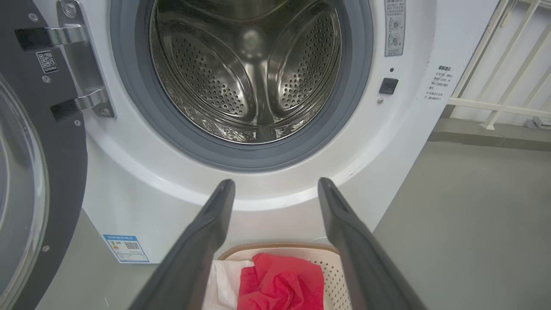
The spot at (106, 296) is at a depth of 18.1 inches.
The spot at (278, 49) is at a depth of 23.5 inches.
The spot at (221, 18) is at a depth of 20.9 inches.
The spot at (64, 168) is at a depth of 9.5 inches.
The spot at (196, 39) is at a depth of 22.6 inches.
